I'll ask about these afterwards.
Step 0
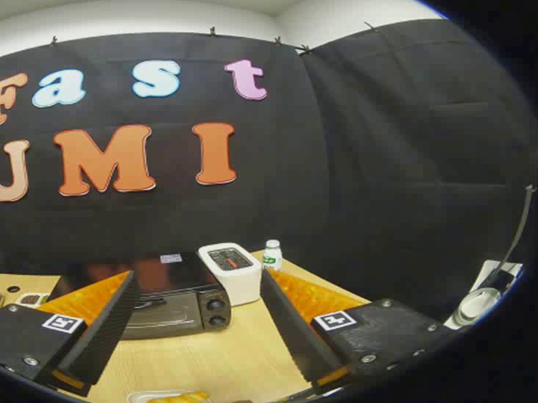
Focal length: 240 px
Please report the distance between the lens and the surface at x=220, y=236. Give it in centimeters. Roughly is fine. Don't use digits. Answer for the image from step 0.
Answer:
ninety-four centimetres
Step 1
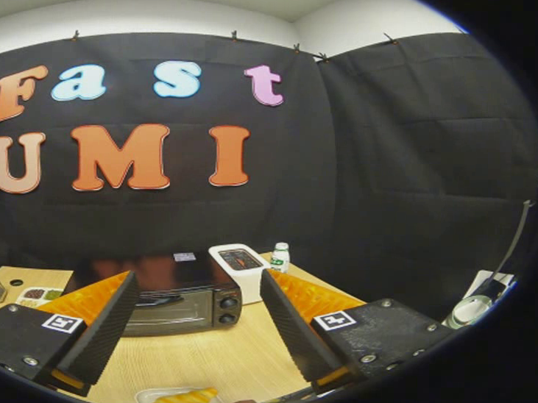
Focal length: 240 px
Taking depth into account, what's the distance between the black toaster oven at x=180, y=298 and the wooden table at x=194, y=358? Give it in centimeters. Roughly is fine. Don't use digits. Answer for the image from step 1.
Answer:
eighteen centimetres
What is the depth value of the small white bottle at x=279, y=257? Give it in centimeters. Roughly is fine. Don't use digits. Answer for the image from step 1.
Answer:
seventy-one centimetres
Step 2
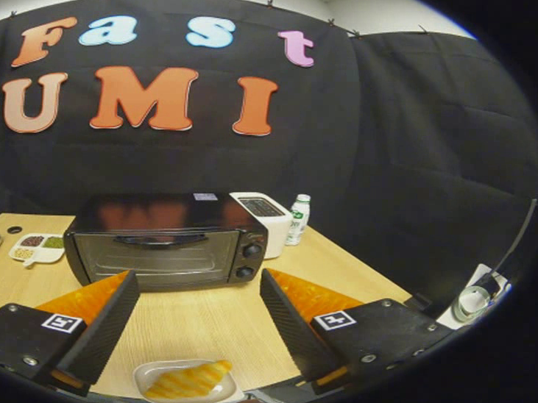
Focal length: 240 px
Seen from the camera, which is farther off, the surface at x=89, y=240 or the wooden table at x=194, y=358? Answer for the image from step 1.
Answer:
the surface at x=89, y=240
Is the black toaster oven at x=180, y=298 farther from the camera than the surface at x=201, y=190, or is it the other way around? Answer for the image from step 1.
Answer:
the surface at x=201, y=190
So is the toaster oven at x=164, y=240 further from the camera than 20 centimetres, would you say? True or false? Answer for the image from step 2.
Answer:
true
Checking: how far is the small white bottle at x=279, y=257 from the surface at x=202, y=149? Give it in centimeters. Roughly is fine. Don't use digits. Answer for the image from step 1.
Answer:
fifty-two centimetres
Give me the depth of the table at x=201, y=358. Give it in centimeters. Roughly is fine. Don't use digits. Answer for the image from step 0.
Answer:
thirty-nine centimetres
